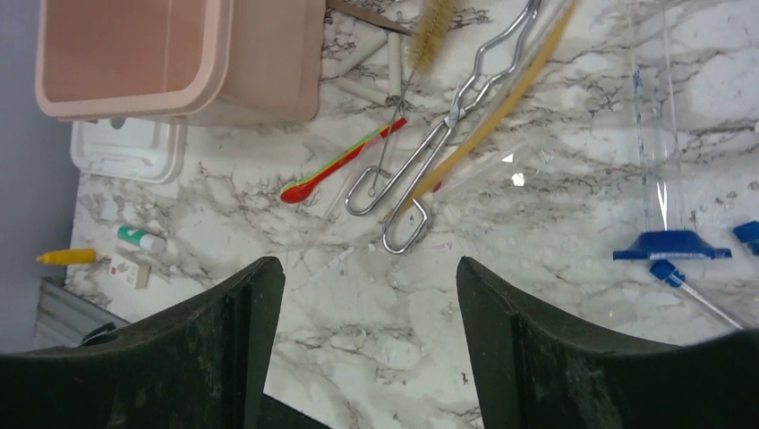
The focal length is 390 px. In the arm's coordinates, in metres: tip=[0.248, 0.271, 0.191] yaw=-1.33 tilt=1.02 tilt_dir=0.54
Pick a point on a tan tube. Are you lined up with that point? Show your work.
Tan tube: at (505, 106)
Where the gripper would land if lowered straight down: (474, 255)
Offset right in the picture ≈ 0.031 m
Offset up in the picture ≈ 0.110 m
Picture right, in the arm's axes = (cos(yaw), sin(yaw)) = (cos(-1.33), sin(-1.33)) = (0.238, -0.971)
Picture up, in the arm's axes = (-sin(yaw), cos(yaw)) = (0.971, 0.238)
Move = offset right × picture right + offset up × picture up = 0.031 × (0.238, -0.971) + 0.110 × (0.971, 0.238) = (0.114, -0.004) m
Goal = tip + move = (0.248, 0.271) + (0.114, -0.004) = (0.362, 0.267) m
Length of the move = √(0.114² + (-0.004)²) = 0.114 m
Lined up (within 0.02 m)? 0.114 ≥ 0.02, so no
